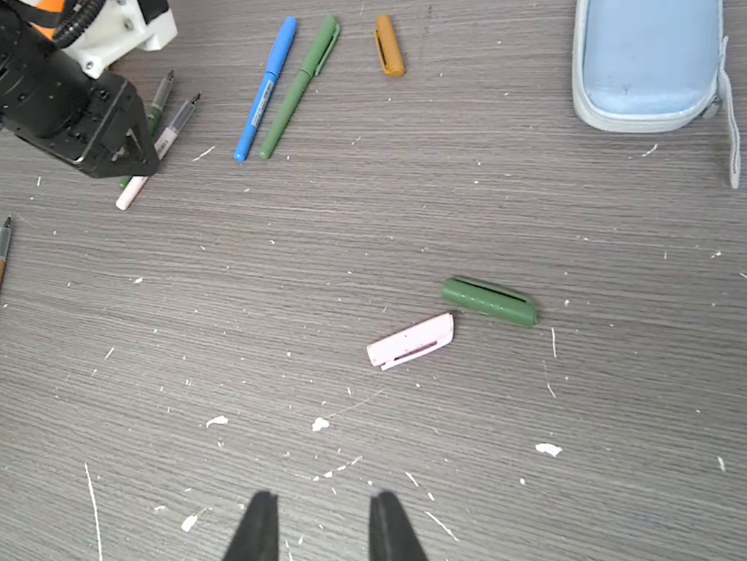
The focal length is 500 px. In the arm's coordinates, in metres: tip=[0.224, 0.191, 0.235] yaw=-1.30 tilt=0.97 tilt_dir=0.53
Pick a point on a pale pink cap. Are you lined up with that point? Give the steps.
Pale pink cap: at (413, 340)
Where the gripper would land if it went straight down: (460, 498)
Offset right in the image ≈ -0.018 m
Offset up in the image ≈ 0.085 m
Image right, in the arm's axes = (cos(yaw), sin(yaw)) = (cos(-1.30), sin(-1.30)) = (0.267, -0.964)
Image up, in the arm's axes = (-sin(yaw), cos(yaw)) = (0.964, 0.267)
Move = offset right * image right + offset up * image up = -0.018 * (0.267, -0.964) + 0.085 * (0.964, 0.267) = (0.077, 0.040) m
New position = tip + move = (0.224, 0.191) + (0.077, 0.040) = (0.301, 0.231) m
Distance to move = sqrt(0.077^2 + 0.040^2) = 0.087 m
Lined up (within 0.02 m)? 0.087 >= 0.02, so no
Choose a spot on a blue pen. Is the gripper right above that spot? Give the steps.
Blue pen: at (266, 87)
Where the gripper would land if it went straight down: (460, 498)
Offset right in the image ≈ -0.129 m
Offset up in the image ≈ 0.303 m
Image right, in the arm's axes = (cos(yaw), sin(yaw)) = (cos(-1.30), sin(-1.30)) = (0.267, -0.964)
Image up, in the arm's axes = (-sin(yaw), cos(yaw)) = (0.964, 0.267)
Move = offset right * image right + offset up * image up = -0.129 * (0.267, -0.964) + 0.303 * (0.964, 0.267) = (0.258, 0.205) m
New position = tip + move = (0.224, 0.191) + (0.258, 0.205) = (0.482, 0.396) m
Distance to move = sqrt(0.258^2 + 0.205^2) = 0.330 m
Lined up (within 0.02 m)? 0.330 >= 0.02, so no
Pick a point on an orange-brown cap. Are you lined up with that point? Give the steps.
Orange-brown cap: at (390, 45)
Where the gripper would land if it went straight down: (460, 498)
Offset right in the image ≈ -0.017 m
Offset up in the image ≈ 0.314 m
Image right, in the arm's axes = (cos(yaw), sin(yaw)) = (cos(-1.30), sin(-1.30)) = (0.267, -0.964)
Image up, in the arm's axes = (-sin(yaw), cos(yaw)) = (0.964, 0.267)
Move = offset right * image right + offset up * image up = -0.017 * (0.267, -0.964) + 0.314 * (0.964, 0.267) = (0.298, 0.100) m
New position = tip + move = (0.224, 0.191) + (0.298, 0.100) = (0.522, 0.291) m
Distance to move = sqrt(0.298^2 + 0.100^2) = 0.314 m
Lined up (within 0.02 m)? 0.314 >= 0.02, so no
